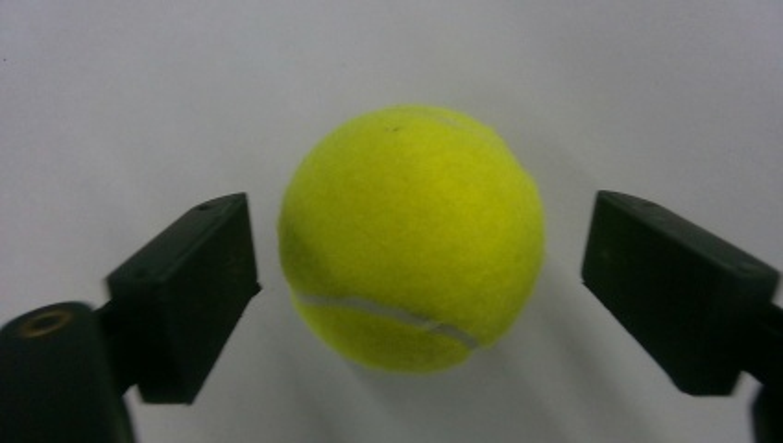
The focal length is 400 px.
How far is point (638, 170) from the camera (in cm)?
13.1
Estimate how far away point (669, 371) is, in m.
0.076
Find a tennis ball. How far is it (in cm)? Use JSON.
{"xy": [412, 220], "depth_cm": 7.5}
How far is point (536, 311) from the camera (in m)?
0.131
